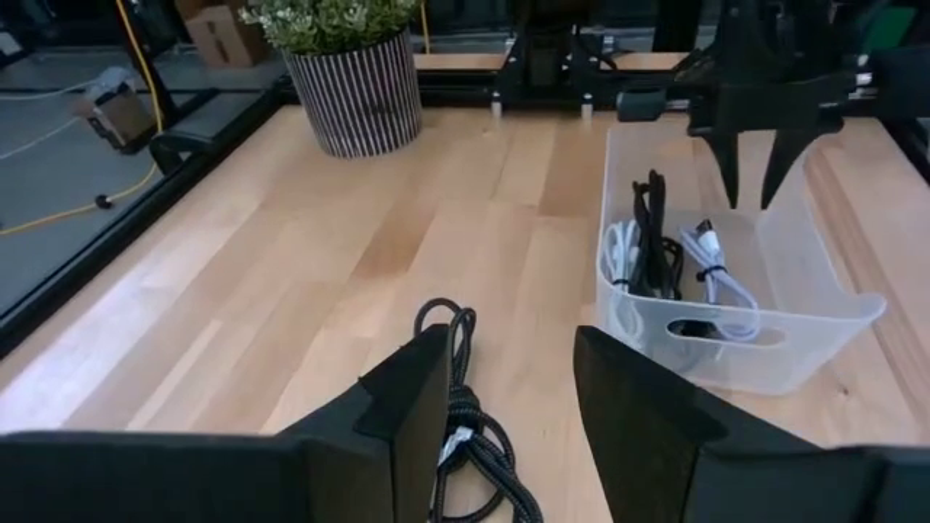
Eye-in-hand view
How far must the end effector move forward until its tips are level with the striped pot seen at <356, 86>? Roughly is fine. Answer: Around 0.42 m.
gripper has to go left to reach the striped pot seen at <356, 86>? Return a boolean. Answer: True
